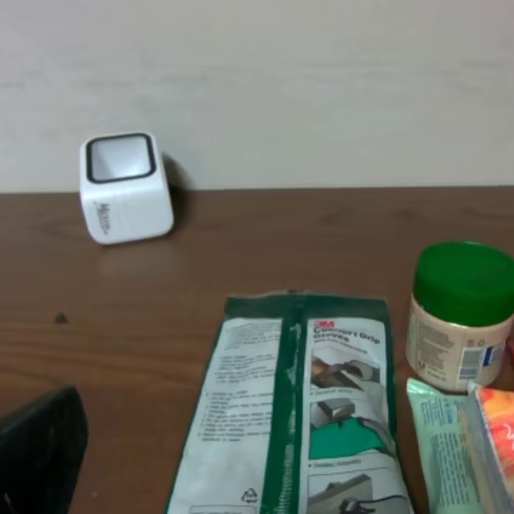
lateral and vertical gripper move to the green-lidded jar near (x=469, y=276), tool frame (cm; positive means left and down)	[-10, 6]
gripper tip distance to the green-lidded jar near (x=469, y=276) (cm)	22
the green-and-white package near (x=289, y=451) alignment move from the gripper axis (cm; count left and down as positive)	[1, 14]
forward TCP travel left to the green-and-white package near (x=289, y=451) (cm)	12
